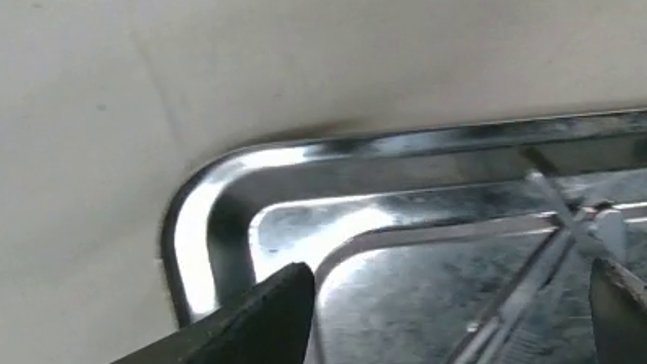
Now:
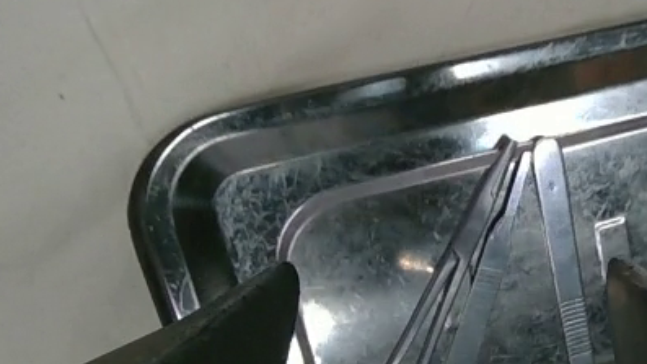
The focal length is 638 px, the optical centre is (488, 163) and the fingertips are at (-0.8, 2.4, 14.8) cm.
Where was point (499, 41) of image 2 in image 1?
[578, 104]
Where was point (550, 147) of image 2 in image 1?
[613, 219]
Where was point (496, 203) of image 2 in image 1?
[546, 269]
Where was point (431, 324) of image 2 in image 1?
out of view
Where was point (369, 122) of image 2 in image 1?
[424, 170]
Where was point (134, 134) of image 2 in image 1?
[173, 154]
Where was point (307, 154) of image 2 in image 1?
[353, 194]
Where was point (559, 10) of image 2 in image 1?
out of view
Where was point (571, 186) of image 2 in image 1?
[629, 261]
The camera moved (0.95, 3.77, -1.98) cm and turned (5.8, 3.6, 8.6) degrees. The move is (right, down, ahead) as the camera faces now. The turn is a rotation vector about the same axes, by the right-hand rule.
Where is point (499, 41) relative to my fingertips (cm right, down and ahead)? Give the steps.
Same point in image 1: (578, 104)
Lens distortion: small
With the camera's turn undone = (578, 104) rotated by (-5.8, -3.6, -8.6) degrees = (532, 159)
Disparity in y = 159 - 41 = 118 px
Pixels from centre = 159 - 163 = -4 px
Depth = (focal length * move down - pixels from centre * move ahead) / disparity = (638 * 3.77 - (-4) * (-1.98)) / 118 = (2405.26 - 7.92) / 118 = 2397.34 / 118 = 20.3 cm
Right of the camera = (x - centre x) * depth / focal length = (499 - 488) * 20.3 / 638 = 0.4 cm
Down from the camera = (y - centre y) * depth / focal length = (41 - 163) * 20.3 / 638 = -3.9 cm
Offset = (right, down, depth) - fingertips = (0.4, -3.9, 20.3) - (-0.8, 2.4, 14.8) = (1.2, -6.3, 5.5) cm
If I closed now, would that point be between the fingertips? no
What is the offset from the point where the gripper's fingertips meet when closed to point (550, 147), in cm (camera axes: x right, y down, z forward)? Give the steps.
Same point in image 1: (613, 219)
Lens distortion: small
With the camera's turn undone = (613, 219) rotated by (-5.8, -3.6, -8.6) degrees = (585, 267)
Disparity in y = 267 - 147 = 120 px
Pixels from centre = 267 - 163 = 104 px
Depth = (focal length * move down - pixels from centre * move ahead) / disparity = (638 * 3.77 - 104 * (-1.98)) / 120 = (2405.26 - (-205.92)) / 120 = 2611.18 / 120 = 21.8 cm
Right of the camera = (x - centre x) * depth / focal length = (550 - 488) * 21.8 / 638 = 2.1 cm
Down from the camera = (y - centre y) * depth / focal length = (147 - 163) * 21.8 / 638 = -0.5 cm
Offset = (right, down, depth) - fingertips = (2.1, -0.5, 21.8) - (-0.8, 2.4, 14.8) = (2.9, -2.9, 7.0) cm
If I closed now, would that point be between the fingertips? no
